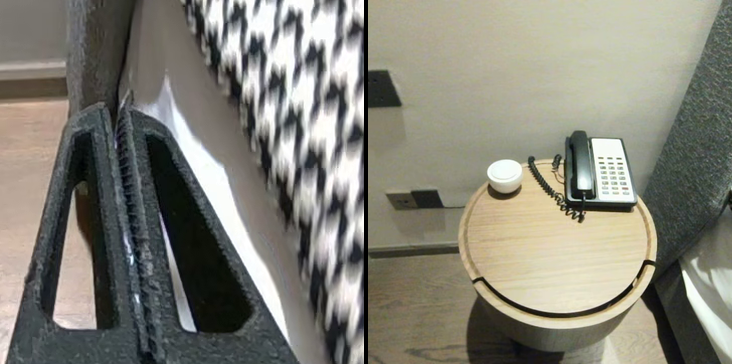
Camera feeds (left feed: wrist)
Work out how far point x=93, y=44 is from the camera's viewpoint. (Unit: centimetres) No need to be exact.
roughly 52 centimetres
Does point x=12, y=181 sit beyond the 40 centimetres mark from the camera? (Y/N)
Y
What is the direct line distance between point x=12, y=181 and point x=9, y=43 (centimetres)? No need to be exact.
roughly 22 centimetres
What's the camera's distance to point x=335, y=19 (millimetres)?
roughly 317 millimetres
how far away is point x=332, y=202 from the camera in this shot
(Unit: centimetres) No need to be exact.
roughly 30 centimetres
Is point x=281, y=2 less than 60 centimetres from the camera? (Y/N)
Y
